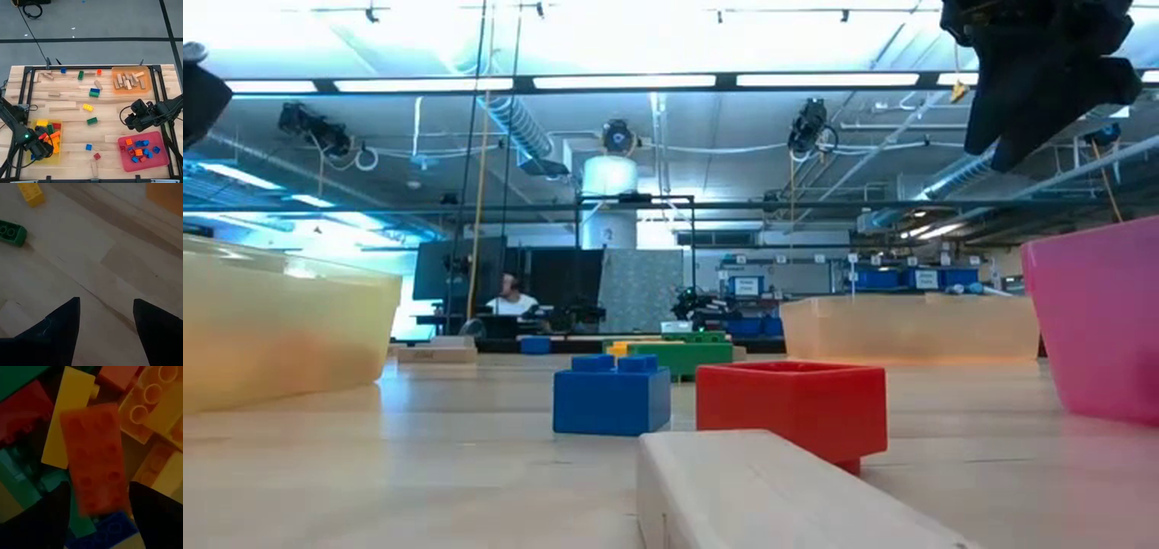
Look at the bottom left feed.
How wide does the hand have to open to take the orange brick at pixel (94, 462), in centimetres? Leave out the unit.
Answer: 3.2
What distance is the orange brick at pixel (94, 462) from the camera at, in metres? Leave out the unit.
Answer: 0.094
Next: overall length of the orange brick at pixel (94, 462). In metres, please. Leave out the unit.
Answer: 0.065
